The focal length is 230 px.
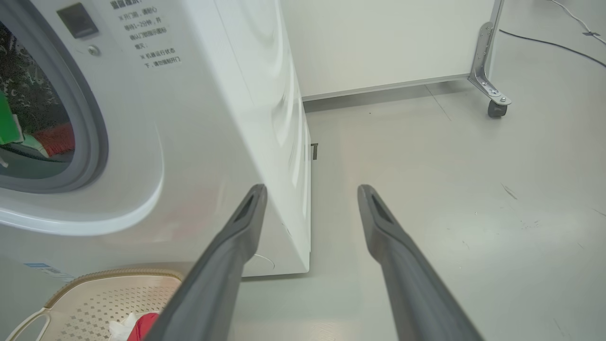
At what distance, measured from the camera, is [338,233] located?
0.553 m

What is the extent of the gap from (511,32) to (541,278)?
61.50 inches

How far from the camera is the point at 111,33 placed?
16.5 centimetres

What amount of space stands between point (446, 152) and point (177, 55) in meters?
0.723

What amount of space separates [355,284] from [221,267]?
1.458 feet

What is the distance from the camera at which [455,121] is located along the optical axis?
2.504 ft

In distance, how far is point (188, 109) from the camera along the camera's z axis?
207 mm

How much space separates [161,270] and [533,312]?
621 millimetres

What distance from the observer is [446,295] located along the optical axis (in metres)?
0.062

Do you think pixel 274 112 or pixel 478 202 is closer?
pixel 274 112

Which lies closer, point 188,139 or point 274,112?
point 188,139

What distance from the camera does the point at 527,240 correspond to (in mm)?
440

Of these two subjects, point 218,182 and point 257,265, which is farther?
point 257,265

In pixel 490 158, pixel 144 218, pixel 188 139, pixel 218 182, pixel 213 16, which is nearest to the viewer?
pixel 213 16

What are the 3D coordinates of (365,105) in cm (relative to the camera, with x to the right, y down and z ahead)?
(27.8, -34.7, 97.9)

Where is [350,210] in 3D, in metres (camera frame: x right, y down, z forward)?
(0.128, 0.060, 0.595)

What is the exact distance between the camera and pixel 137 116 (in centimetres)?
23.4

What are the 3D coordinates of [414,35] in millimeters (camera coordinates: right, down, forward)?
(373, -494, 737)

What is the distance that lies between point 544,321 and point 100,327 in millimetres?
799

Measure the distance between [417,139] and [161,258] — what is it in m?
0.764

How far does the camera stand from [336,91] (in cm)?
88.4

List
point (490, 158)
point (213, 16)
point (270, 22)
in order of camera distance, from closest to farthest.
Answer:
1. point (213, 16)
2. point (270, 22)
3. point (490, 158)

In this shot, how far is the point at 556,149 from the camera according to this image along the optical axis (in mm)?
585
